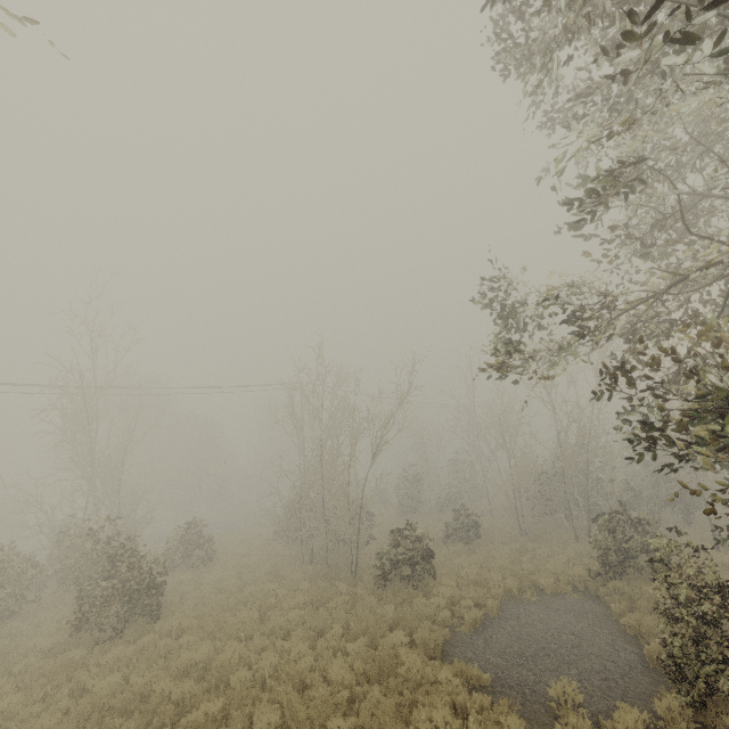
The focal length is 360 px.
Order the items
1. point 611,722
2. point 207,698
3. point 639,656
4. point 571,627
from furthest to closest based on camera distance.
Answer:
point 571,627 > point 639,656 > point 207,698 > point 611,722

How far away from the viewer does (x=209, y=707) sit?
7727 millimetres

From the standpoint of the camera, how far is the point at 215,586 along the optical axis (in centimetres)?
1614

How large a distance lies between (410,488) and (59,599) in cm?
2160

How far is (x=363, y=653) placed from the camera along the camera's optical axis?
32.0 ft

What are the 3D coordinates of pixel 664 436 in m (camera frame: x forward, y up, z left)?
(5.16, -1.02, -4.25)

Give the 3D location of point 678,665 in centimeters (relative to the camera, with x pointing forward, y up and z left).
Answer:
(689, -569, -593)

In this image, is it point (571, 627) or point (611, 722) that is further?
point (571, 627)

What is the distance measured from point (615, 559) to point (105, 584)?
1736 cm

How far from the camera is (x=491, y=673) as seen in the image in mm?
9016

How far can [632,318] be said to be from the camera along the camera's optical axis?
7020mm

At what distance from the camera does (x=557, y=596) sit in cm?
1319

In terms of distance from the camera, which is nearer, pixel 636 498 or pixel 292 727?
pixel 292 727

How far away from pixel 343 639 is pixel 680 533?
923 centimetres

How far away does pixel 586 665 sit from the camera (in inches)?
354

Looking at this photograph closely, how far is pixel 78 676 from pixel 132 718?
3.15 m

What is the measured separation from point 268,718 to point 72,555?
1568 cm

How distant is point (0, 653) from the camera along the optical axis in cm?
1173

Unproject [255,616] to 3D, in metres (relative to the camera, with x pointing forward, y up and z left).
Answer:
(12.73, -8.81, 3.80)

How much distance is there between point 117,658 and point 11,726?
3054mm

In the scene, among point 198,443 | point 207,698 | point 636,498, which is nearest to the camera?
point 207,698

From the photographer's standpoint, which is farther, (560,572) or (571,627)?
(560,572)
